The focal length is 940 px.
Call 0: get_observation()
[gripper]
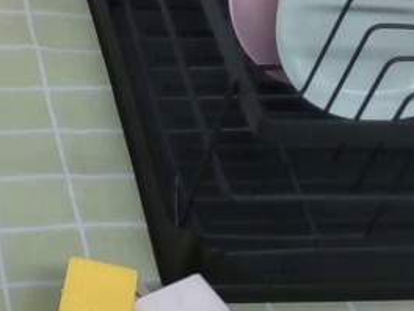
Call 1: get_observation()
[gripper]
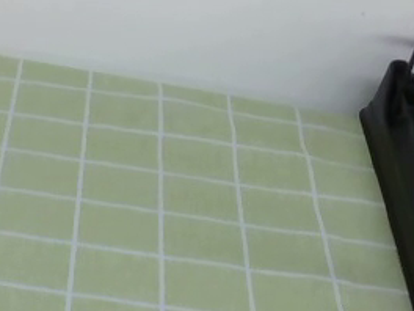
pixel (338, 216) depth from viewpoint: 60.2cm
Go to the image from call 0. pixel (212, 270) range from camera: 51.2cm
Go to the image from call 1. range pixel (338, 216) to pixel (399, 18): 17.8cm
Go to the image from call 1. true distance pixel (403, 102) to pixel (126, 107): 18.9cm
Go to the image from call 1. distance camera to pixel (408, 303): 54.5cm
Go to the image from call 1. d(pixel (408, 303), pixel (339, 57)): 23.6cm
